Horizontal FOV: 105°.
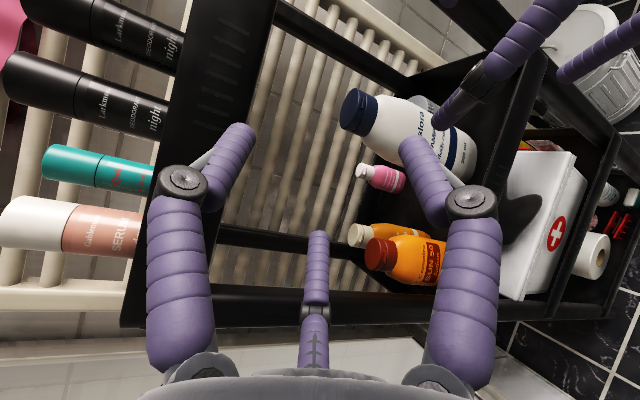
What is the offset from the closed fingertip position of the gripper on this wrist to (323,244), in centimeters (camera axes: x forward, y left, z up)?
(2.4, 0.0, -3.5)

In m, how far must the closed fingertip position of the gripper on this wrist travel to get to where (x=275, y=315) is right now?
0.128

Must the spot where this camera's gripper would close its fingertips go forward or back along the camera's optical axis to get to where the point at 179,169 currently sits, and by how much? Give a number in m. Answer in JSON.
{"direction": "back", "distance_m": 0.055}

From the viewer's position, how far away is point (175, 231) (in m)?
0.064

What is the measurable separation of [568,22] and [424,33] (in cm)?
33.2

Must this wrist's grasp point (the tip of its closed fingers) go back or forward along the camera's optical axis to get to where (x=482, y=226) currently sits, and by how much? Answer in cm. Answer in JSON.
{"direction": "back", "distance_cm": 6.1}

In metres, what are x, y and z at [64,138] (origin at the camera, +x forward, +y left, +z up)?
(0.367, 0.382, 0.092)

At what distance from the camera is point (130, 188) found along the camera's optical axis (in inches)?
6.83

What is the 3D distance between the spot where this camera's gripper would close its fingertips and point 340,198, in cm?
35.5

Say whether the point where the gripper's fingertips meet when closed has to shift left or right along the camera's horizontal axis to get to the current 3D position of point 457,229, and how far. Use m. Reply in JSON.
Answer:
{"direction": "right", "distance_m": 0.038}

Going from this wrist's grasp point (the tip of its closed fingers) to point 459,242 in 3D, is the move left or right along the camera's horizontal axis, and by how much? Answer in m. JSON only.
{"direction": "right", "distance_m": 0.037}

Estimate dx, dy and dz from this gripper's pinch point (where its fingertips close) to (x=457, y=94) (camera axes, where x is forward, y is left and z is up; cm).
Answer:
(0.3, -7.2, 5.0)

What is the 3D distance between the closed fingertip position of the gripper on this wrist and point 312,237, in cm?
4.3

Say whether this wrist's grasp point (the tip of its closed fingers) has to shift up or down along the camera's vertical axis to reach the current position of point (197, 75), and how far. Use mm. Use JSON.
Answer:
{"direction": "up", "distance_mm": 66}

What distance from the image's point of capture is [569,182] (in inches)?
15.42

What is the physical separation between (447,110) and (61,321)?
0.626m

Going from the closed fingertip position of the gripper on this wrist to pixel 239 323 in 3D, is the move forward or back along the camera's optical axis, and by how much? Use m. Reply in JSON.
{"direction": "forward", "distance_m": 0.058}

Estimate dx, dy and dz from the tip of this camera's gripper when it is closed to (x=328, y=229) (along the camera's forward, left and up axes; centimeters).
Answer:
(35.9, -1.5, -6.5)

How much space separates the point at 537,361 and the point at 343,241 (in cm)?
72.7

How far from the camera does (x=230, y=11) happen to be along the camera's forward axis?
144mm
